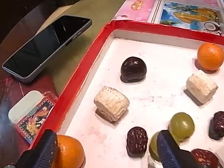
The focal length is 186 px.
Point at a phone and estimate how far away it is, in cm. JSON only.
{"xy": [46, 49], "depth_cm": 27.5}
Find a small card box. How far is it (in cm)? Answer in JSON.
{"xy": [33, 118], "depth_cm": 20.8}
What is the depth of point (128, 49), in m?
0.255
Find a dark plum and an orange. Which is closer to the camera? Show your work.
Dark plum: pixel (133, 69), depth ≈ 20.0 cm
Orange: pixel (67, 154), depth ≈ 13.1 cm
Comparison: 13.1 < 20.0
Answer: orange
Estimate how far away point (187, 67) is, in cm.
22.0
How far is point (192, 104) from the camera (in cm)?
18.3
